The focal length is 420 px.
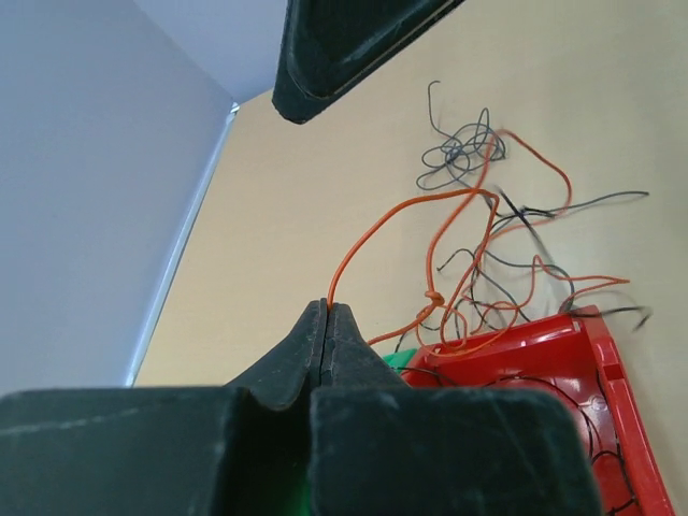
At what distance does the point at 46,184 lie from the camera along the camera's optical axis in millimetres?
530

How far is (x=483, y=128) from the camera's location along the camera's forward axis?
416mm

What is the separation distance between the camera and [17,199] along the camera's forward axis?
50.2cm

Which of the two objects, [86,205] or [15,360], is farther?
[86,205]

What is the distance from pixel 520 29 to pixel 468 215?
9.35 inches

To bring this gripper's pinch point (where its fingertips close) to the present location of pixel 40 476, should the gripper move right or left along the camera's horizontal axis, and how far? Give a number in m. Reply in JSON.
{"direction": "left", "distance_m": 0.016}

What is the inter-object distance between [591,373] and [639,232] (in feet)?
0.348

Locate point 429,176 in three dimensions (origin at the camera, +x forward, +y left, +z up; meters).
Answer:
(0.427, -0.084, 0.089)

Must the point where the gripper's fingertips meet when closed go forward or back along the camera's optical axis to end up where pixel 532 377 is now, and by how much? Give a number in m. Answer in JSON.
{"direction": "forward", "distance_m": 0.131}

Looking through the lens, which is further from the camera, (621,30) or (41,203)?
(41,203)

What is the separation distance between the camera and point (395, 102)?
0.519 m

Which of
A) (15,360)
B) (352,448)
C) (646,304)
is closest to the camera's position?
(352,448)

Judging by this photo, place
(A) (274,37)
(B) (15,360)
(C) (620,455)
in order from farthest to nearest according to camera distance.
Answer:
(A) (274,37), (B) (15,360), (C) (620,455)

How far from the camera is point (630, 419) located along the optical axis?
0.189 meters

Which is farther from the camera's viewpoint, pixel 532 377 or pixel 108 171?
pixel 108 171

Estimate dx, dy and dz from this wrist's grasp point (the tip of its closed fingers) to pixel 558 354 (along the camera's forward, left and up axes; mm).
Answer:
(111, -137, -40)

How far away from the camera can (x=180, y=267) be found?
0.632 meters

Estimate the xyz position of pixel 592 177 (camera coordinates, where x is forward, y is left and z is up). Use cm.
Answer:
(32.7, -19.3, 6.8)

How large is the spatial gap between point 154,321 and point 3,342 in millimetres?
172

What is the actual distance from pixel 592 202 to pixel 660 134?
7.0cm

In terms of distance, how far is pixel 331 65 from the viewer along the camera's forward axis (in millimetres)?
94

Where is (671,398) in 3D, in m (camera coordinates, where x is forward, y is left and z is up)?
(0.239, -0.186, -0.077)

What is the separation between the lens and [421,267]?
0.381 m

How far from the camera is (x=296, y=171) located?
57.2 cm

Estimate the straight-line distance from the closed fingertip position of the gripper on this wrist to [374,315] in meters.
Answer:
0.240

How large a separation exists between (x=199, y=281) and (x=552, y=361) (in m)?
0.463

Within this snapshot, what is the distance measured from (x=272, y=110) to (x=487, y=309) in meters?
0.529
